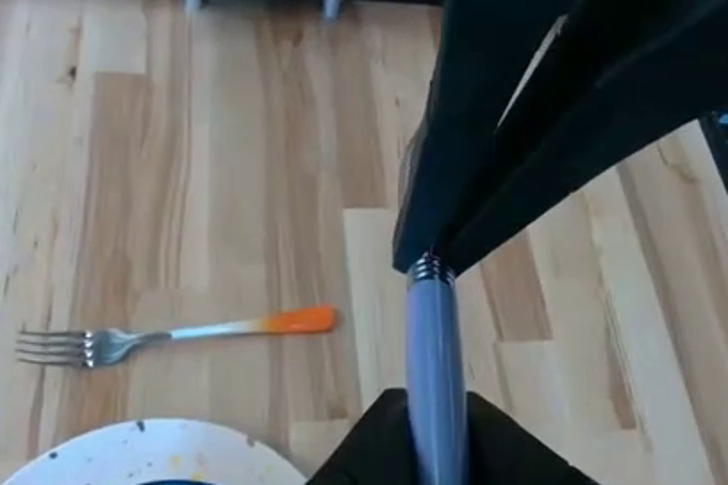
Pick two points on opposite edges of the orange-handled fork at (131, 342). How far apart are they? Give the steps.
Physical size ≈ 17.7 cm
Endpoints: (17, 352), (337, 326)
Apparent size = √((337 - 17)² + (352 - 326)²) = 321 px
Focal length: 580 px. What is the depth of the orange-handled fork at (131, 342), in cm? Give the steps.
Distance = focal length × physical size / apparent size = 580 × 17.7 / 321 = 32.0 cm
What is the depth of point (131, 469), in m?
0.292
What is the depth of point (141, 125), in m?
0.381
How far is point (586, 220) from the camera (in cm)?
41.9
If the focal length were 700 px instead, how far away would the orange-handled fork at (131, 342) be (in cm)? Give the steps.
Distance = focal length × physical size / apparent size = 700 × 17.7 / 321 = 38.6 cm
